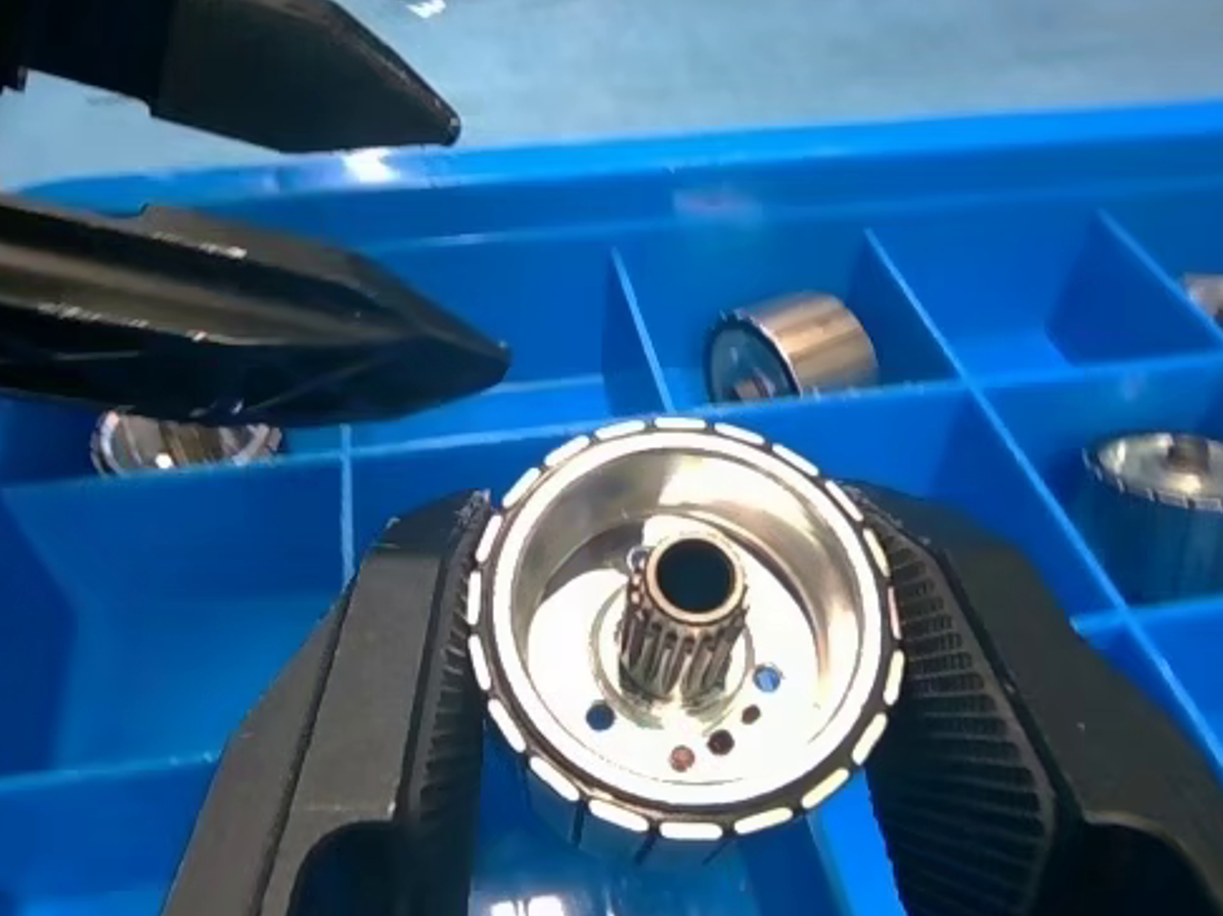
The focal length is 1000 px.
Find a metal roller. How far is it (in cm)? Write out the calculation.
Position in the image: (688, 660)
Endpoints: (597, 431), (770, 826)
Size in the image = √((770 - 597)² + (826 - 431)²) = 431 px
Real size ≈ 3.6 cm
Depth = focal length × real size / size in the image = 1000 × 3.6 / 431 = 8.4 cm
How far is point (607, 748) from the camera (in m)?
0.081
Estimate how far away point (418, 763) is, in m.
0.063
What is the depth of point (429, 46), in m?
0.394
